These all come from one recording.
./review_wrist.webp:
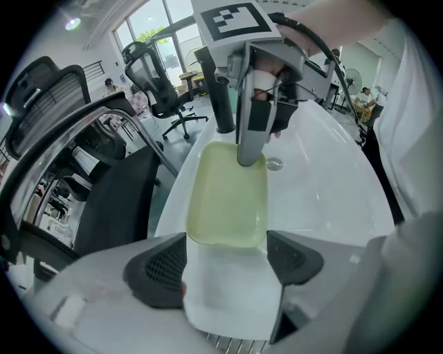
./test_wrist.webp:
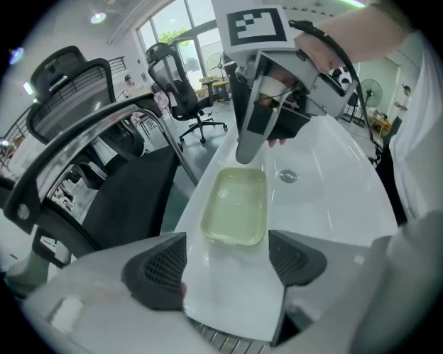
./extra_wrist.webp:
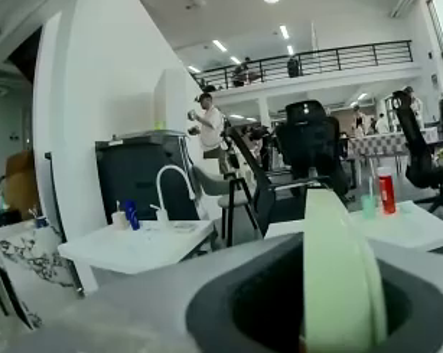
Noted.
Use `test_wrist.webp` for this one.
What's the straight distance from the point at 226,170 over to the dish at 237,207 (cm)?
6.5cm
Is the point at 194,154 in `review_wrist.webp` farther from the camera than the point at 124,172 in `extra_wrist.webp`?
No
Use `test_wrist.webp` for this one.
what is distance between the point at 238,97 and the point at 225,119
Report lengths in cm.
176.9cm
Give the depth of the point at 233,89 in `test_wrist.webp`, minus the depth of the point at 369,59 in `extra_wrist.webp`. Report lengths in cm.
-460.2cm
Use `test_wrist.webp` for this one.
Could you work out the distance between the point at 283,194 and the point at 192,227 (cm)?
24.3cm
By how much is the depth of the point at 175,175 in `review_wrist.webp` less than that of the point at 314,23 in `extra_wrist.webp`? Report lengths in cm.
466.8cm
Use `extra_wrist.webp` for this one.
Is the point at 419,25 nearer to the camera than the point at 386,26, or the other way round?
The point at 419,25
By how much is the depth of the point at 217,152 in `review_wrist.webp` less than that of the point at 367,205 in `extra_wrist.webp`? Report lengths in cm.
67.3cm
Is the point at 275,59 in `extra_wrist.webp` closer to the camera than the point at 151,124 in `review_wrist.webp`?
No
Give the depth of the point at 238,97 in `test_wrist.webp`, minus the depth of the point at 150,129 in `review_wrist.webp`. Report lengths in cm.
-157.3cm
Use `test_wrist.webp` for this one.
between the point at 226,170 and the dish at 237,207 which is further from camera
The point at 226,170
